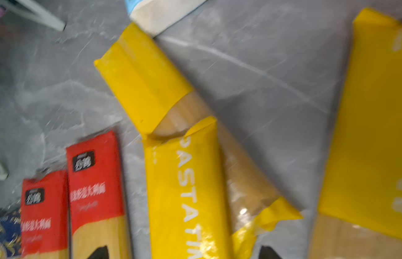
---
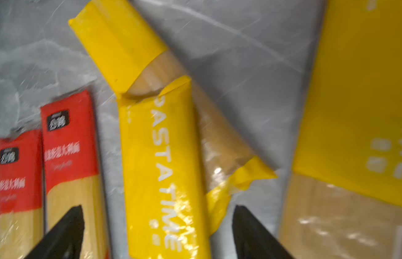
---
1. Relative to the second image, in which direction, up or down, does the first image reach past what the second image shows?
up
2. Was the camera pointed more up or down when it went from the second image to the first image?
up
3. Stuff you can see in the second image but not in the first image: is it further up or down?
down
